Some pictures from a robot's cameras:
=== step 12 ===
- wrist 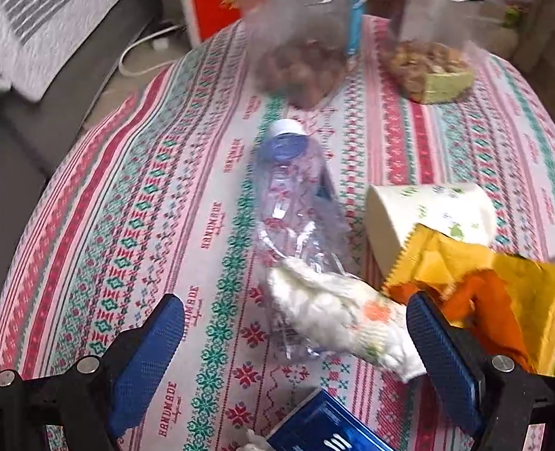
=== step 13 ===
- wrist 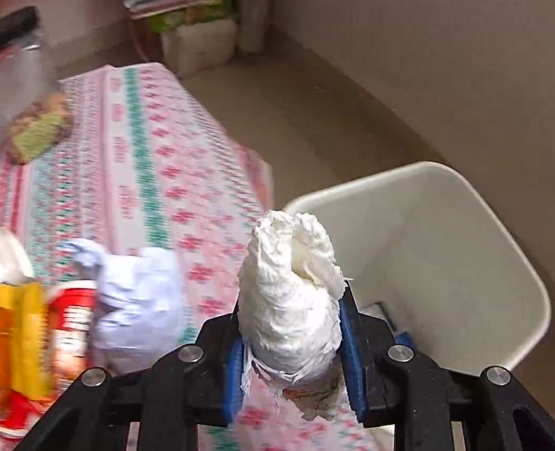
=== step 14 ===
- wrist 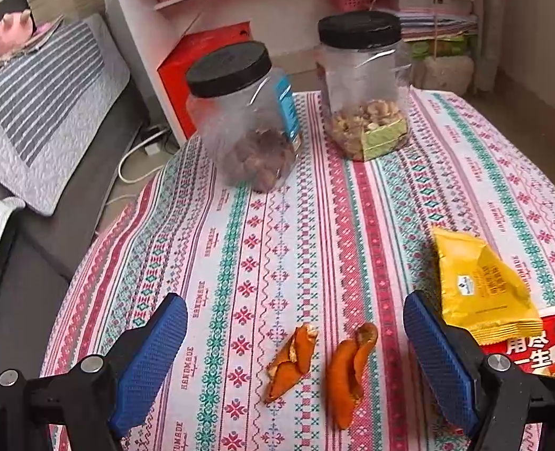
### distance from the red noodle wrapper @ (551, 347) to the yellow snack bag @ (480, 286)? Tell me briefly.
Looks like 3.2 inches.

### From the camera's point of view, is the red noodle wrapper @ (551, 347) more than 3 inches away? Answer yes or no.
yes

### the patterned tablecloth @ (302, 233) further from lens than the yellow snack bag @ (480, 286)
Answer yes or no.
yes

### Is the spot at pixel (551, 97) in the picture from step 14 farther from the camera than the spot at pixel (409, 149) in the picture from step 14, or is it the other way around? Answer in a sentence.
The farther one is the spot at pixel (551, 97) in the picture from step 14.

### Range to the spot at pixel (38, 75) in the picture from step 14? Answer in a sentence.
That's 22.0 inches.

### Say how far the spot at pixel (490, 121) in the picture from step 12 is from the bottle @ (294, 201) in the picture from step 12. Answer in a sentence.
I get 9.4 inches.

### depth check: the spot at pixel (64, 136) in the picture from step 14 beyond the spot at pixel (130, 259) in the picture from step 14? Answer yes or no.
yes

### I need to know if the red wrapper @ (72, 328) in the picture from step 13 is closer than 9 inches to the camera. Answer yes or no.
yes

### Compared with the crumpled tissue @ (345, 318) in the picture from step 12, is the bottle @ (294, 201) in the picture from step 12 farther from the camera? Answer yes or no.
yes

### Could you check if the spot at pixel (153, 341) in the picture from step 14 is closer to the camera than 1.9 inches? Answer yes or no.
no

